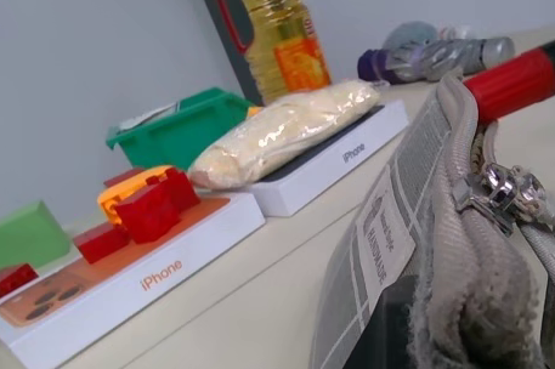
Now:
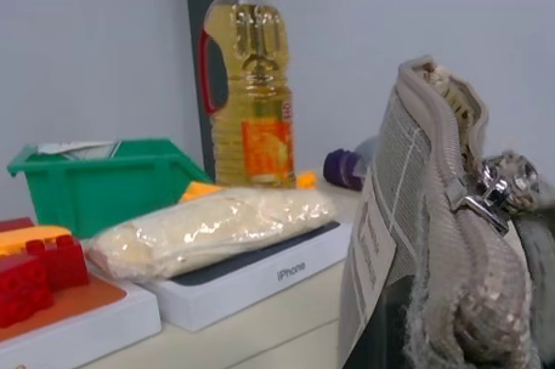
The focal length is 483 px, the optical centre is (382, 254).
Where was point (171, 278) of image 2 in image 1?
[259, 180]
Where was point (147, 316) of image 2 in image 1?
[252, 211]
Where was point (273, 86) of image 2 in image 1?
[290, 6]
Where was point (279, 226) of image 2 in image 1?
[332, 117]
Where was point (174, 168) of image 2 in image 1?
[229, 104]
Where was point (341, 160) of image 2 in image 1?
[372, 60]
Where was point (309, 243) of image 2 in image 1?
[362, 126]
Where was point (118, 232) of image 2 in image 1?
[208, 153]
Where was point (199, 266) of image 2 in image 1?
[278, 165]
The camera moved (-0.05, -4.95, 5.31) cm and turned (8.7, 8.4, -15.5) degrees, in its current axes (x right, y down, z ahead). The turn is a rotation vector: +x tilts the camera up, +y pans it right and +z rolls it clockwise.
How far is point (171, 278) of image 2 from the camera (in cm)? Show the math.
In image 1: (259, 180)
Lens distortion: small
Corrected for the turn = (259, 180) rotated by (-8.7, -8.4, 15.5) degrees = (199, 211)
Disparity in y = 211 − 278 = -67 px
Pixels from centre = 211 − 254 = -43 px
Depth = (focal length × move down − pixels from centre × move ahead) / disparity = (483 × (-4.95) − (-43) × 5.31) / (-67) = (-2390.85 − (-228.33)) / (-67) = -2162.52 / (-67) = 32.3 cm
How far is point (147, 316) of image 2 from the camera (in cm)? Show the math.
In image 1: (252, 211)
Lens distortion: small
Corrected for the turn = (252, 211) rotated by (-8.7, -8.4, 15.5) degrees = (182, 239)
Disparity in y = 239 − 316 = -77 px
Pixels from centre = 239 − 254 = -15 px
Depth = (focal length × move down − pixels from centre × move ahead) / disparity = (483 × (-4.95) − (-15) × 5.31) / (-77) = (-2390.85 − (-79.65)) / (-77) = -2311.2 / (-77) = 30.0 cm
